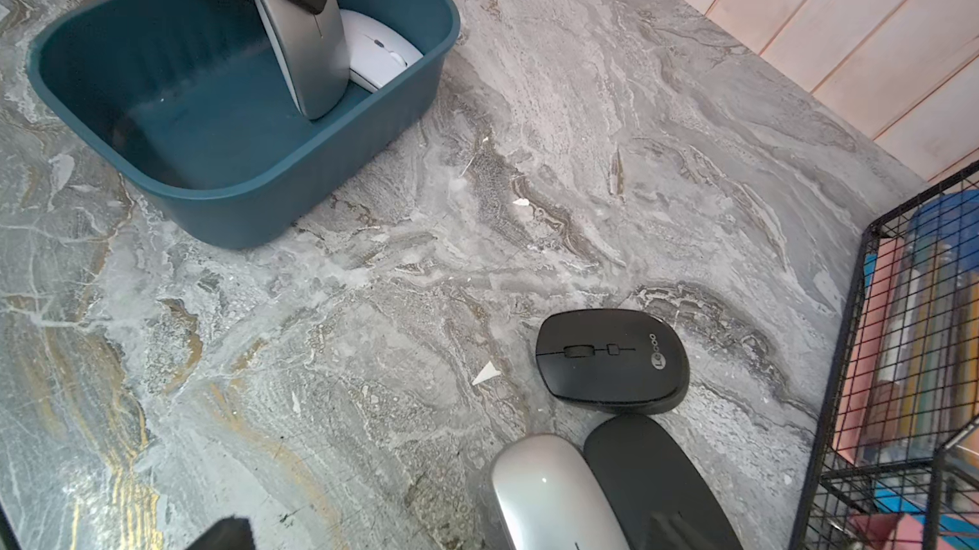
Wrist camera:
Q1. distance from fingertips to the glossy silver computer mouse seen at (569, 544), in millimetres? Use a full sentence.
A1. The gap between the jaw tips and the glossy silver computer mouse seen at (569, 544) is about 141 millimetres.

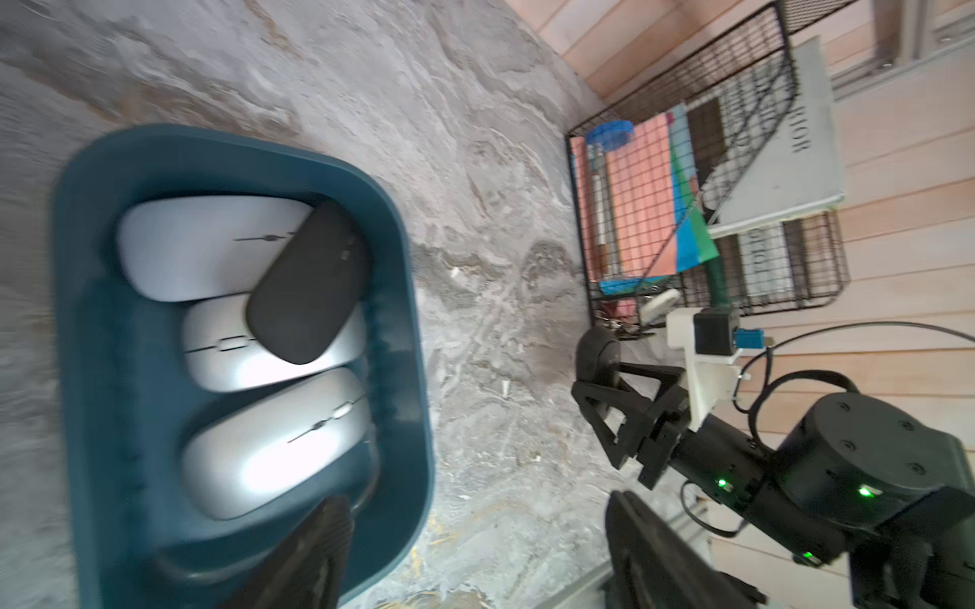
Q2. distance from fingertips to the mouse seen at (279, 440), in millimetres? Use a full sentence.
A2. The gap between the jaw tips and the mouse seen at (279, 440) is about 175 millimetres.

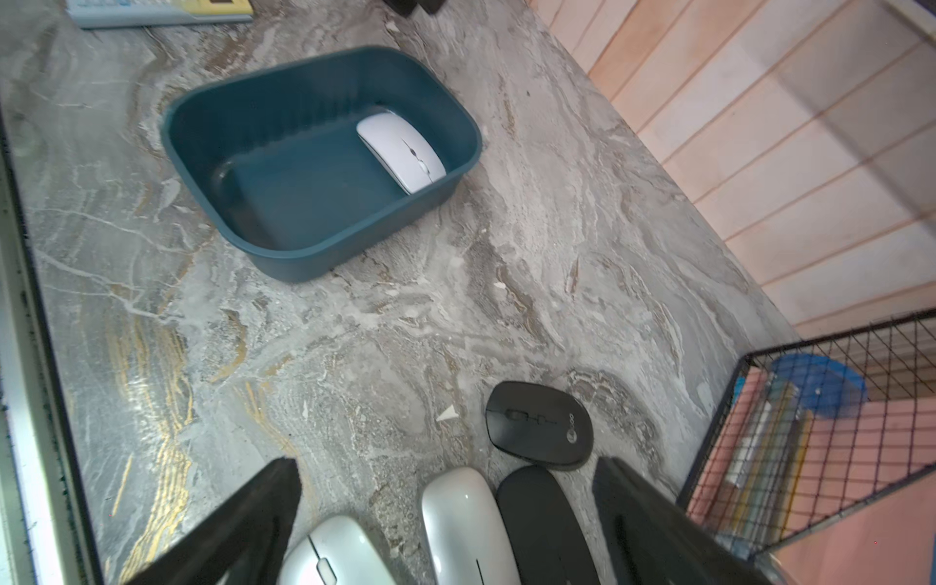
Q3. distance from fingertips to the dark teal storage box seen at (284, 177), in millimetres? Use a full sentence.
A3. The gap between the jaw tips and the dark teal storage box seen at (284, 177) is about 311 millimetres.

